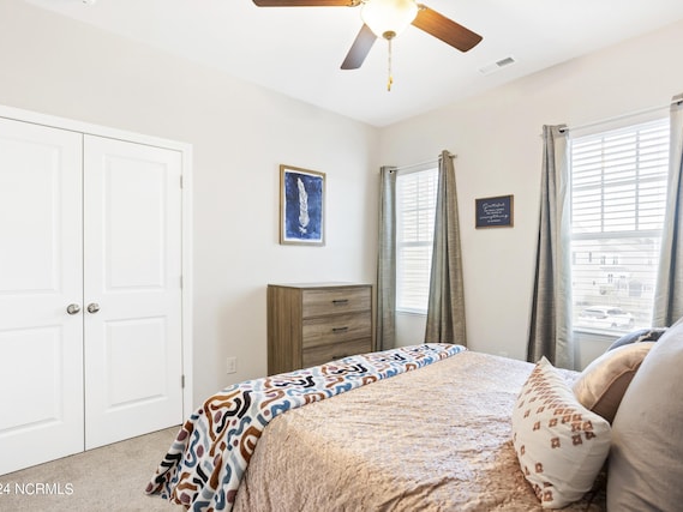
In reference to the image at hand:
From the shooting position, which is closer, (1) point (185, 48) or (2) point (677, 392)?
(2) point (677, 392)

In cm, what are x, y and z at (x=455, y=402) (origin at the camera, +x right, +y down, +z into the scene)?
(44, 56, 148)

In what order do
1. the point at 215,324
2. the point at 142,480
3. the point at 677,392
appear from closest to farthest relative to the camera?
1. the point at 677,392
2. the point at 142,480
3. the point at 215,324

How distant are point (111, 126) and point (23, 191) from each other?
0.65 meters

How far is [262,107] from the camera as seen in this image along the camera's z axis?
3320mm

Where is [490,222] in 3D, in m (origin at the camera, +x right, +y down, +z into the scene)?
(1.27, -0.29, 3.29)

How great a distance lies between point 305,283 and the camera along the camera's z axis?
139 inches

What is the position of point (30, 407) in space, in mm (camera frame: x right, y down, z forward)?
(-1789, 872, 2293)

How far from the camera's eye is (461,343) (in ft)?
11.0

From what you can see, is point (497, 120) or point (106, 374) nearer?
point (106, 374)

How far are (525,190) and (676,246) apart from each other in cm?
107

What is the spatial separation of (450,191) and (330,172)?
1.16 meters

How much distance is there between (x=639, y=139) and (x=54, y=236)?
3.73m

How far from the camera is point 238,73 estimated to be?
3.11 metres

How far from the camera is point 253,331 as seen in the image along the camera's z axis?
328cm

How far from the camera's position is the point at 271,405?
1355 mm

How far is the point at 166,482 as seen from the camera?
1570 millimetres

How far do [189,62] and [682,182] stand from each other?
336cm

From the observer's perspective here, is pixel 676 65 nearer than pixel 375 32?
No

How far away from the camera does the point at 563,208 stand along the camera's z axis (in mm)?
2791

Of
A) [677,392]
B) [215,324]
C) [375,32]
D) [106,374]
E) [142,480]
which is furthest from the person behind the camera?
[215,324]

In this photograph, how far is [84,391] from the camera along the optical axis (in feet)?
8.12

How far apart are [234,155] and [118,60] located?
96 centimetres
